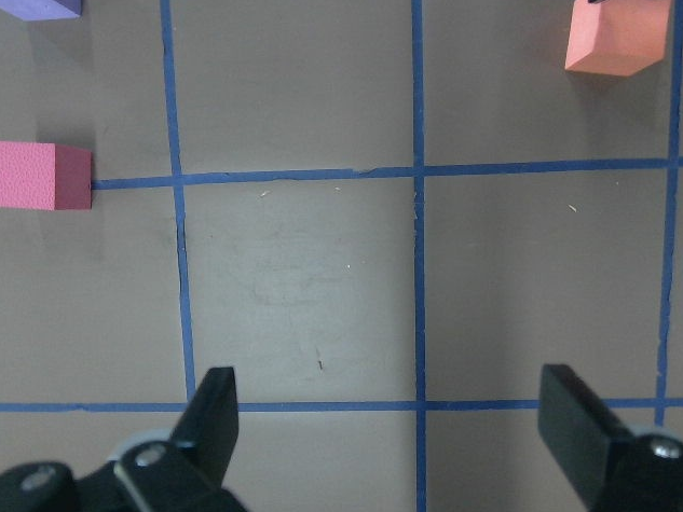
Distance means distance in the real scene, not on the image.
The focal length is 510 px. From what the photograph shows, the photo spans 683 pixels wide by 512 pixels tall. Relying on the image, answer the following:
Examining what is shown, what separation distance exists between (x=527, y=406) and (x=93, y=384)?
1.474 ft

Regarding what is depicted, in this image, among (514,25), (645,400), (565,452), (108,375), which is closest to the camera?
(565,452)

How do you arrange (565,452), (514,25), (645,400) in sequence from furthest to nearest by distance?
(645,400)
(514,25)
(565,452)

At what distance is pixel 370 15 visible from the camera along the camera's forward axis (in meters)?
0.47

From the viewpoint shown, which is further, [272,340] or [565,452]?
[272,340]

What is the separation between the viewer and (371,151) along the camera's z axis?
486 millimetres

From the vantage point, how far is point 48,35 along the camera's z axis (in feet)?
1.62

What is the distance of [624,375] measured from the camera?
49.4 cm

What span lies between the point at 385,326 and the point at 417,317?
0.106ft

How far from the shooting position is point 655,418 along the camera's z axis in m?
0.50

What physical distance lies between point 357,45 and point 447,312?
271 mm

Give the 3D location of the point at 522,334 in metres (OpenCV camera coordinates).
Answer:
(0.179, 0.078, 0.497)

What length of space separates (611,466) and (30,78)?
0.58 meters

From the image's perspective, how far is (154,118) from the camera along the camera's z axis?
0.50 m

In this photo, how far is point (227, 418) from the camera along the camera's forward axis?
13.4 cm

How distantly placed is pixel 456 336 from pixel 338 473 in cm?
19.1

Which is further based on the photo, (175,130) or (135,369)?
(135,369)

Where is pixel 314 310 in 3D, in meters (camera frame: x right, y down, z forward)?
(-0.027, 0.055, 0.509)

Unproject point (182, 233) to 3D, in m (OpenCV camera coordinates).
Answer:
(-0.159, -0.023, 0.509)

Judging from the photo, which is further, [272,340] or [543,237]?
[272,340]

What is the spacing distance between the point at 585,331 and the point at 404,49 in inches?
12.80

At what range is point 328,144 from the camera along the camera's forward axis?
0.49 meters

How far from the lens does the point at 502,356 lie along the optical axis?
1.644 ft
